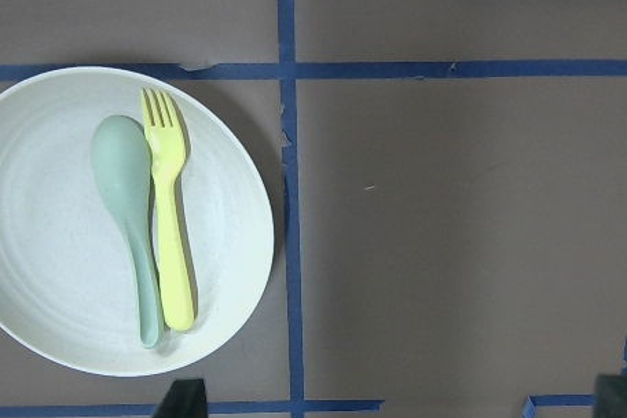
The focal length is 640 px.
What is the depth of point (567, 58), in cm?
39.1
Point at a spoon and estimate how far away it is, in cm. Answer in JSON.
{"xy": [131, 220], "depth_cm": 40.9}
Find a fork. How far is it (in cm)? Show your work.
Position in the image: (172, 220)
Edges: (162, 91), (183, 330)
Span in the image = √((183 − 162)² + (330 − 91)²) = 240 px
Physical span ≈ 15.6 cm
Distance = focal length × physical span / span in the image = 640 × 15.6 / 240 = 41.6 cm
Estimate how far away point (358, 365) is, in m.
0.459
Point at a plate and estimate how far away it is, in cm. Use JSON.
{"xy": [30, 231], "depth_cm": 42.0}
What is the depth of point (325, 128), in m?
0.403
